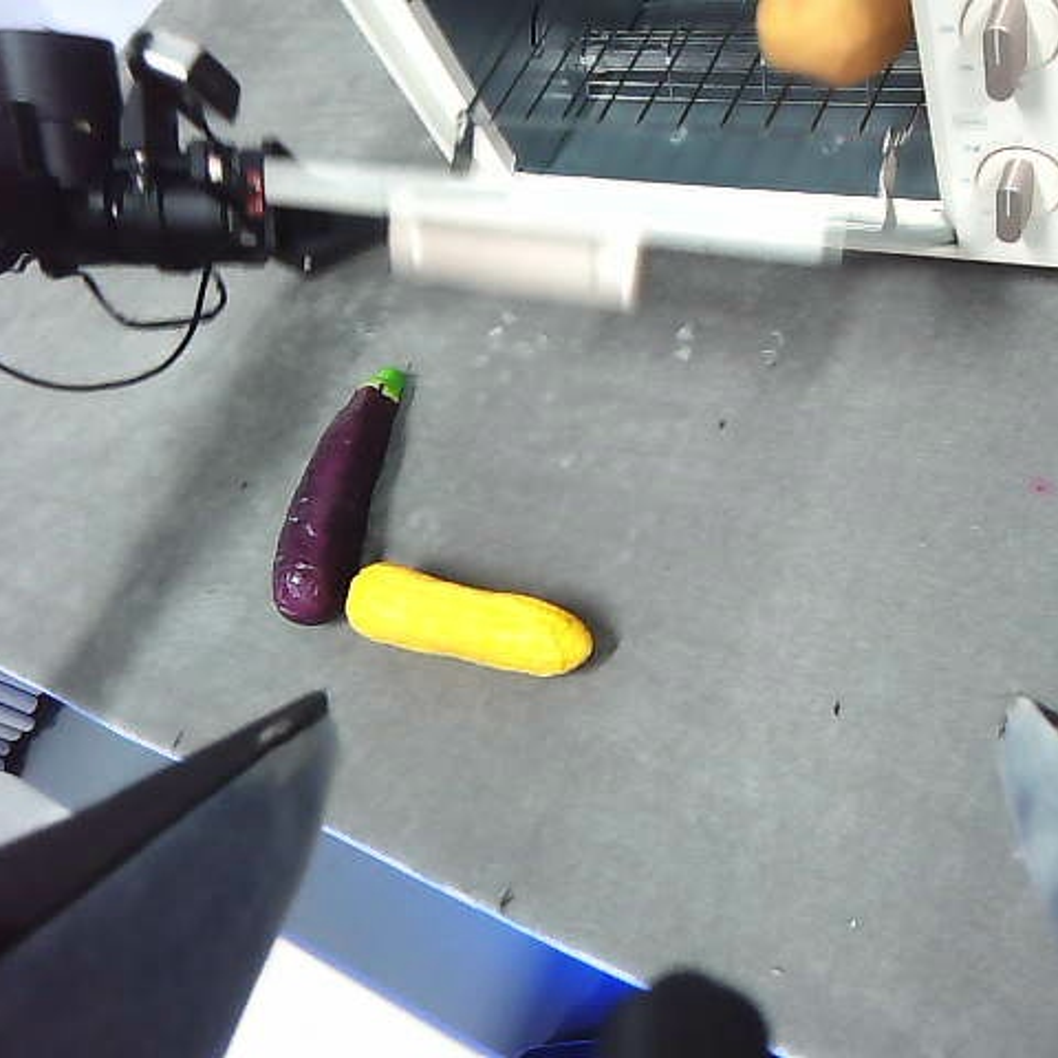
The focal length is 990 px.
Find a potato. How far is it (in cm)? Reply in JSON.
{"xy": [836, 42], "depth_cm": 38.3}
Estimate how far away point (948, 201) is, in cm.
45.2
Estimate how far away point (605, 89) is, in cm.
63.0
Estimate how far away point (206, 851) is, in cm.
9.8
